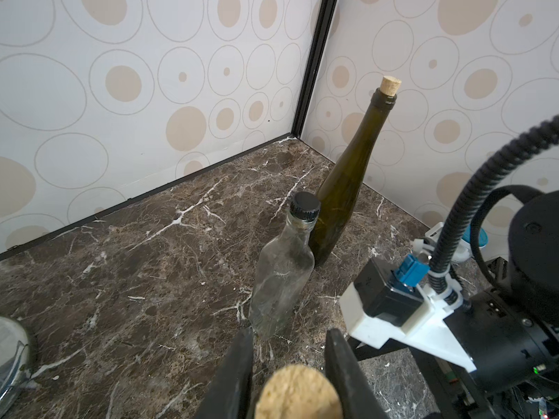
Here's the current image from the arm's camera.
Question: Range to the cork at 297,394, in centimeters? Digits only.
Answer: 6.4

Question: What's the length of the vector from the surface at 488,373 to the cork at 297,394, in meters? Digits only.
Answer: 0.179

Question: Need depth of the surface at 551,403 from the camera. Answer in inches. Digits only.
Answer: 15.0

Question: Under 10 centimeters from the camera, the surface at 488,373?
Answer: No.

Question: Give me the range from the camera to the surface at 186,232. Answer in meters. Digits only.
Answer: 0.493

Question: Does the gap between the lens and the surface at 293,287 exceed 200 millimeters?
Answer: Yes.

